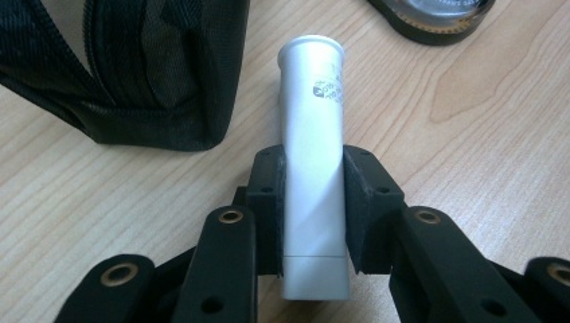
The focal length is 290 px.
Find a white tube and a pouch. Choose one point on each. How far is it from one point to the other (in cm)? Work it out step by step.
White tube: pixel (312, 167), depth ≈ 8.7 cm
Pouch: pixel (133, 66), depth ≈ 7.3 cm
Difference across the image ≈ 5.3 cm
Depth difference = 8.7 − 7.3 = 1.4 cm
Straight-line distance = √(difference across the image² + depth difference²) = √(5.3² + 1.4²) = 5.5 cm
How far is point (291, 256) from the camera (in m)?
0.084
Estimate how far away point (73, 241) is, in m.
0.106
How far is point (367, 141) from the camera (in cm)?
12.0
